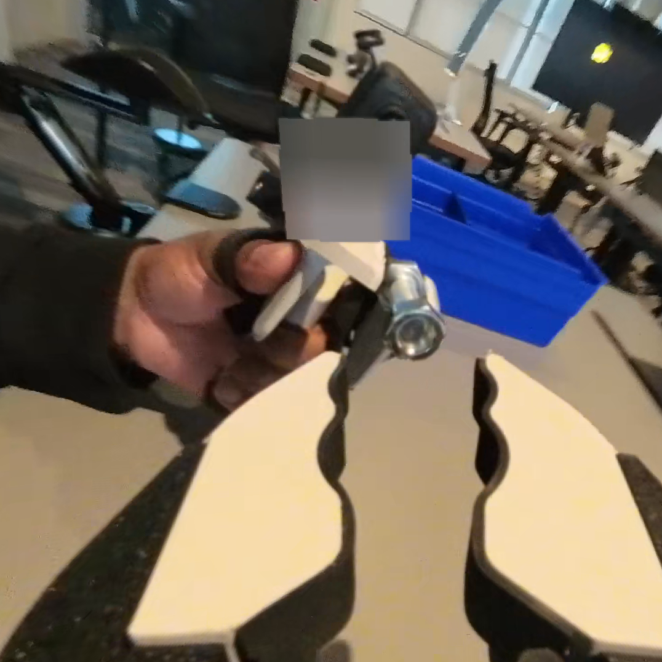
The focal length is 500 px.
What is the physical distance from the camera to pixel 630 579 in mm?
58

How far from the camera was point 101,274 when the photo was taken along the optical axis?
0.273m

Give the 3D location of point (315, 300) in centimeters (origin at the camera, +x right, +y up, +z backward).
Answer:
(-0.4, 1.2, -24.6)

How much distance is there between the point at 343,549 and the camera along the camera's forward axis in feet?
0.229

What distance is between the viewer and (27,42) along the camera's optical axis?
3431mm

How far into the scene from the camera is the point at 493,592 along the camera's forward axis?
63 mm

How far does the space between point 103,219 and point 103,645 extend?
1.866 feet

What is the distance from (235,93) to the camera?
2378mm

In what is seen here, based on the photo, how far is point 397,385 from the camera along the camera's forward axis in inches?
15.96

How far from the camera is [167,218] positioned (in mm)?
517

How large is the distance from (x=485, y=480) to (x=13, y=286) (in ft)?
0.848

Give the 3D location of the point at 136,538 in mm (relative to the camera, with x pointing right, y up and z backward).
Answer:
(-27, -31, -75)

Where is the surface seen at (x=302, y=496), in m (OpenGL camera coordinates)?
(-0.004, -0.028, -0.079)

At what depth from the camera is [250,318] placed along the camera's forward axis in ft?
0.775
